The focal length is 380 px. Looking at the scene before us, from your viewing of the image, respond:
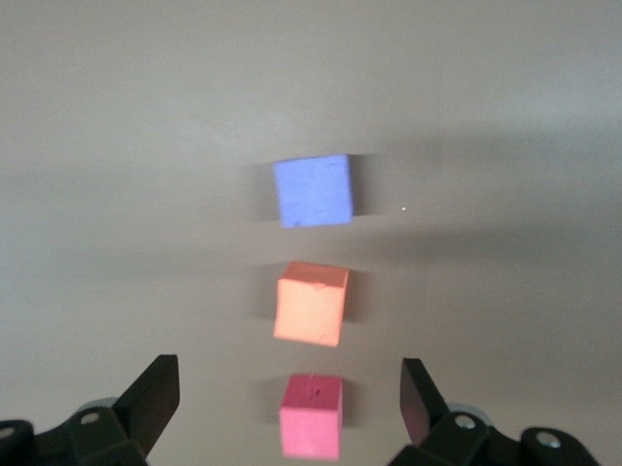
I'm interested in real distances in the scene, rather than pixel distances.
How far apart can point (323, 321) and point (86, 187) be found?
11.70 inches

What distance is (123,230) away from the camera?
0.42m

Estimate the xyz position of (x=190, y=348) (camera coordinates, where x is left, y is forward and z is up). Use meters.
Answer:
(0.148, 0.447, -0.132)

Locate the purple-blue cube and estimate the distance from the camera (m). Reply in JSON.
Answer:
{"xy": [313, 190], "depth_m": 0.324}

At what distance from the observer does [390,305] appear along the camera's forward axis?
403 millimetres

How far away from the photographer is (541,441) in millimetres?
95

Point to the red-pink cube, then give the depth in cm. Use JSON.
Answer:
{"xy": [311, 416], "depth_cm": 38.3}

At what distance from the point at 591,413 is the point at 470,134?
12.91 inches

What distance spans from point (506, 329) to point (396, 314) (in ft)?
0.38

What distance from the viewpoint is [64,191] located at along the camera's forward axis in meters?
0.42

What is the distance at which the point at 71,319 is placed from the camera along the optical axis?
1.503ft

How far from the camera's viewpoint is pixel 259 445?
470mm

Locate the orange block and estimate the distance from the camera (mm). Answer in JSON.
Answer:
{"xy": [311, 304], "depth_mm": 354}

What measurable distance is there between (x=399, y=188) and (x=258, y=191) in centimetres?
14.4

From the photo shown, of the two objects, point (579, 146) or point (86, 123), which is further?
point (86, 123)

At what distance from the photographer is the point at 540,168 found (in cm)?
34.9

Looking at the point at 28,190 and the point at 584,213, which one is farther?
the point at 28,190

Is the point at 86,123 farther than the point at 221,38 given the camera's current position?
Yes

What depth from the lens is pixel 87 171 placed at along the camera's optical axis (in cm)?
40.7

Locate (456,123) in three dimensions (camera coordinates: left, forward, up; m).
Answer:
(-0.132, 0.349, 0.106)
